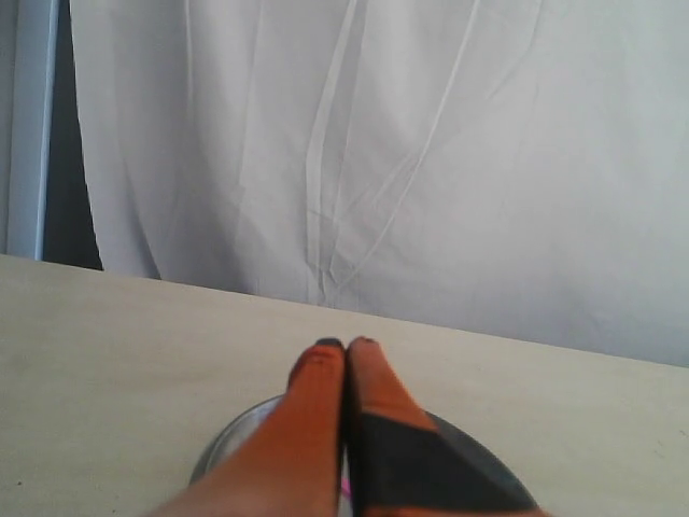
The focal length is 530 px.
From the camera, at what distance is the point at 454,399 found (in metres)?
0.525

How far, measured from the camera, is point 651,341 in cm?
80.3

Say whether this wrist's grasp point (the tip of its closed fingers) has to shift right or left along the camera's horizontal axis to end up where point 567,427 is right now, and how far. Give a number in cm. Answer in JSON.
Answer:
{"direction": "right", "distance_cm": 22.0}

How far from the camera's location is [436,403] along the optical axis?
51.1 centimetres

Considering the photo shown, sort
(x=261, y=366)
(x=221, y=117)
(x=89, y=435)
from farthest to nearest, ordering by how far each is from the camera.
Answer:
1. (x=221, y=117)
2. (x=261, y=366)
3. (x=89, y=435)

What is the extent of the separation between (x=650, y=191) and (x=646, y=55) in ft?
0.590

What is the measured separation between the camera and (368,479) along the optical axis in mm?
68

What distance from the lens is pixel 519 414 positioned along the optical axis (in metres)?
0.530

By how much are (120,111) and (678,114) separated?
70.7cm

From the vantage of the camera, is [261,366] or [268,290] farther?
[268,290]

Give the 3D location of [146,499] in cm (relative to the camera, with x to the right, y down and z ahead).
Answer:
(-12.2, 16.4, 33.2)

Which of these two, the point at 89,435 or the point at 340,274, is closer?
the point at 89,435

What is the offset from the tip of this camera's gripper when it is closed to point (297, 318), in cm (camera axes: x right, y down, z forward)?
(-5.4, 6.5, 49.1)

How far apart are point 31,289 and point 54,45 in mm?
337

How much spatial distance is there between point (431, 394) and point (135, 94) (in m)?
0.472

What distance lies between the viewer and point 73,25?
0.589 m

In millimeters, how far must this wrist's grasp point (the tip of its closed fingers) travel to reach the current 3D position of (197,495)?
61

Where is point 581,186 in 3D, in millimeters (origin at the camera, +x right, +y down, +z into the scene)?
(320, -64, 716)

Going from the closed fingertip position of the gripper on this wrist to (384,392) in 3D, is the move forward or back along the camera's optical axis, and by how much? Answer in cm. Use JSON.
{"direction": "back", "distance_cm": 2.9}

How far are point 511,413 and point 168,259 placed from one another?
45.2 cm

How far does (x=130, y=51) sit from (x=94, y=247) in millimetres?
242

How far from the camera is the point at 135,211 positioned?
2.203ft

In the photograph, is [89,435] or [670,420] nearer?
[89,435]

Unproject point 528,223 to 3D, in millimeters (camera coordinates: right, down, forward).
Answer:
(251, -15, 723)

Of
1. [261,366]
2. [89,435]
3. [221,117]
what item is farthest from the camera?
[221,117]

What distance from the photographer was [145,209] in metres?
0.671

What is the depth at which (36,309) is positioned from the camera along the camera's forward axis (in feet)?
1.644
